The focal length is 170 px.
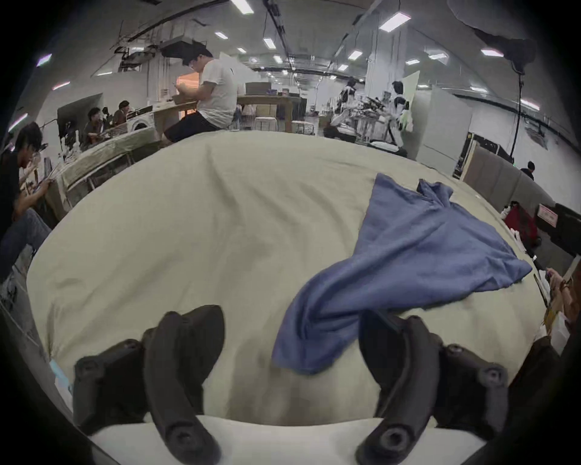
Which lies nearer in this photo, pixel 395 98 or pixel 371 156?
pixel 371 156

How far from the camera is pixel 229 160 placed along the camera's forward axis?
42.7cm

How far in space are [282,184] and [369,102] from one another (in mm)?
3145

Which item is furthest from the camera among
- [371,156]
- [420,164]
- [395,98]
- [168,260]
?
[395,98]

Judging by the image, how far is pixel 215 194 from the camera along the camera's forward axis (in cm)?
27.8

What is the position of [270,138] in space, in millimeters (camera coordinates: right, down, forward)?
(-92, -437, 714)

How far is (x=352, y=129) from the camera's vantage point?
3283 mm

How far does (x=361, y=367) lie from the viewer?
10.2 cm

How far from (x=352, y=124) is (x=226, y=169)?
407.2cm

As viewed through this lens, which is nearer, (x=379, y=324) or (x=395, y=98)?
(x=379, y=324)

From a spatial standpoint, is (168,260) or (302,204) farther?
(302,204)

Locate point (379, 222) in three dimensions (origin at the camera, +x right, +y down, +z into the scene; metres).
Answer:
(0.137, -0.016, 0.243)

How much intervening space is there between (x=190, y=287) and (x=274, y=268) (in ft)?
0.285

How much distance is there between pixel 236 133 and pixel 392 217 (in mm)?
908

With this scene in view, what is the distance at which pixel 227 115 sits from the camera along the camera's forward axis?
1.155 meters

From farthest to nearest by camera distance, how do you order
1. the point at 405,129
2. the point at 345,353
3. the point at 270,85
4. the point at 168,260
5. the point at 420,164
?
1. the point at 405,129
2. the point at 270,85
3. the point at 420,164
4. the point at 168,260
5. the point at 345,353

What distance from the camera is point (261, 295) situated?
14.8 cm

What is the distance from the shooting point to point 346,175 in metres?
0.404

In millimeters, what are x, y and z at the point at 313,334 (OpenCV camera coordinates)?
(18, 84, 126)

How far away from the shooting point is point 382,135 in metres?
2.918

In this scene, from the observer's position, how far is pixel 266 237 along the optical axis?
208mm

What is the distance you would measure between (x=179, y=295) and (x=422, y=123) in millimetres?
3785

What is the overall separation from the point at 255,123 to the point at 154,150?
158.2 cm
